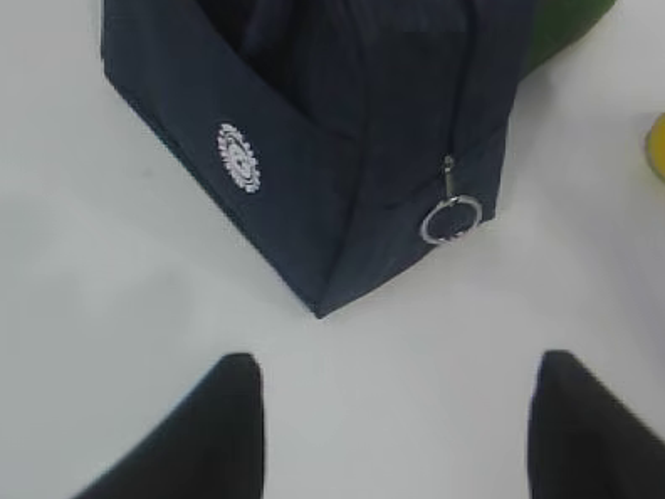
Looking at this photo, is point (x=271, y=178) or the lunch bag @ (x=331, y=21) farther from where the picture was taken?
point (x=271, y=178)
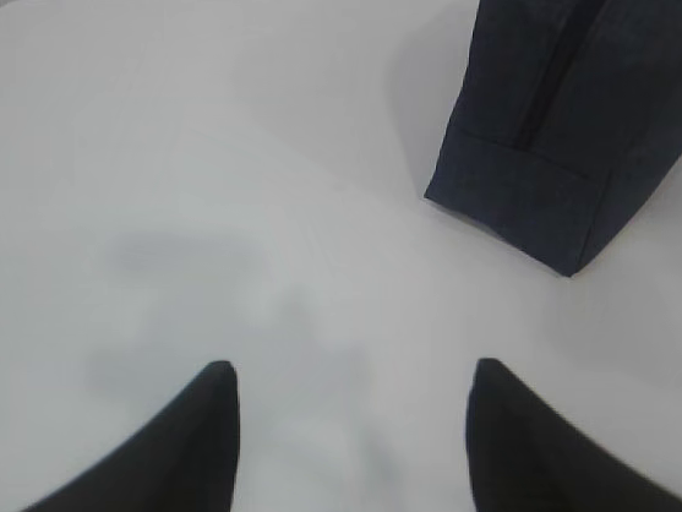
Looking at this photo, is point (x=412, y=359) or the lunch bag @ (x=572, y=116) farther from where the picture was taken?
point (x=412, y=359)
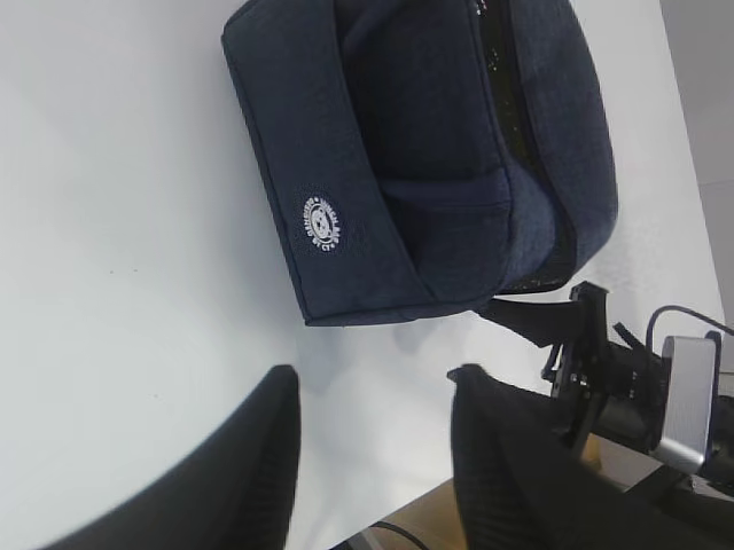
Looking at this photo, is point (x=482, y=435) or point (x=30, y=433) farther from where the picture was taken?
point (x=30, y=433)
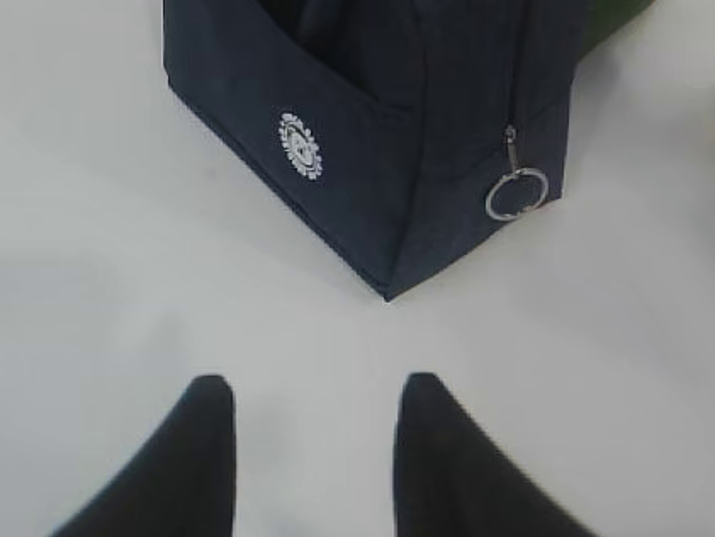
Looking at this photo, is the lunch bag @ (x=382, y=22) or point (x=60, y=315) farther from where the picture was taken?
point (x=60, y=315)
